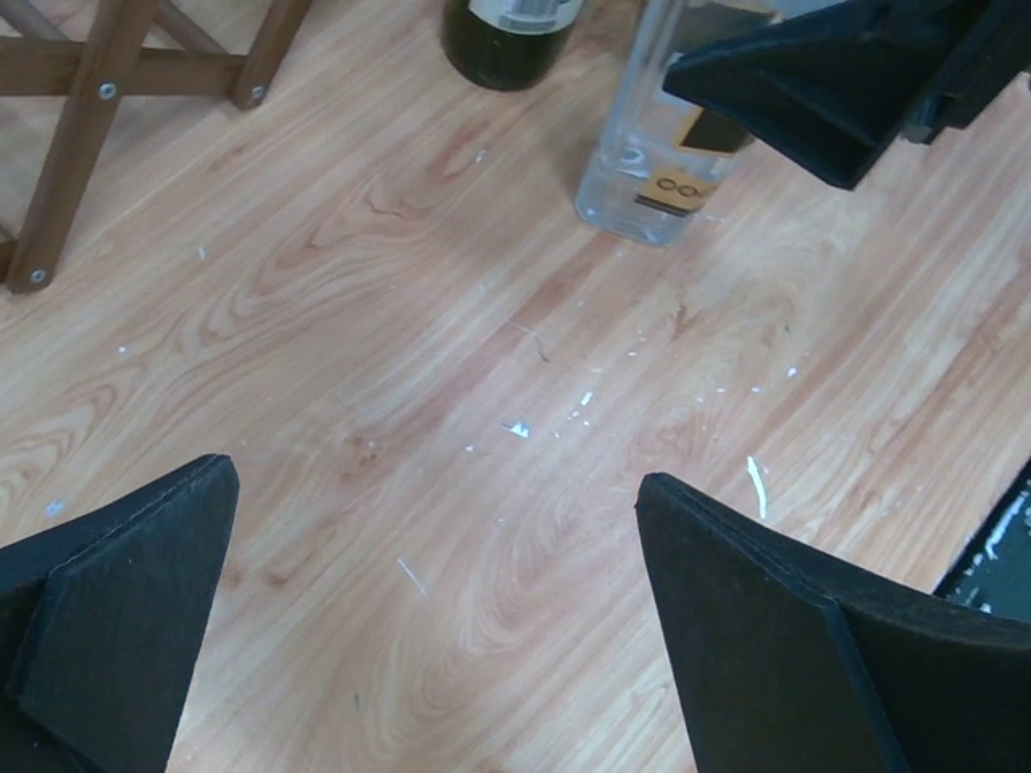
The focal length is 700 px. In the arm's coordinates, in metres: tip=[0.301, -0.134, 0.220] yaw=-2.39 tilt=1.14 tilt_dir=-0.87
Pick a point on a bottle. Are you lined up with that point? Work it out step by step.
Bottle: pixel (504, 37)
Where the gripper would land, going straight down: (394, 535)
Gap right in the image ≈ 0.045 m
Gap up in the image ≈ 0.255 m
Image right, in the arm's axes = (cos(yaw), sin(yaw)) = (cos(-2.39), sin(-2.39)) = (-0.731, -0.683)
Image up, in the arm's axes = (-sin(yaw), cos(yaw)) = (0.683, -0.731)
Move = gap right · image right + gap up · image up = 0.045 · (-0.731, -0.683) + 0.255 · (0.683, -0.731) = (0.141, -0.217) m
Goal = tip + move = (0.301, -0.134) + (0.141, -0.217) = (0.442, -0.351) m
Distance to move = √(0.141² + (-0.217)²) = 0.259 m
Lined up (within 0.02 m)? 0.259 ≥ 0.02, so no
